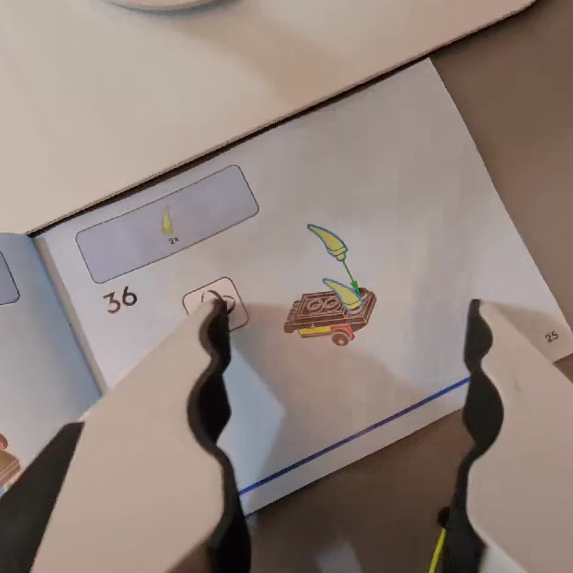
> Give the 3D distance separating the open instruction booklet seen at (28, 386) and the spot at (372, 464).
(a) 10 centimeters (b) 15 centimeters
a
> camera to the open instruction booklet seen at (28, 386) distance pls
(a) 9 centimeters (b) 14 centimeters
b
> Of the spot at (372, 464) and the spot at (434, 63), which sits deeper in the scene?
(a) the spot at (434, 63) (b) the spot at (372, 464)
a
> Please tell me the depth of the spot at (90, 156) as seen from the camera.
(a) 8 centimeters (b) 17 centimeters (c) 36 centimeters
b
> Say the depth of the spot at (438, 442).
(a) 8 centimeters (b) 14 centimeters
b
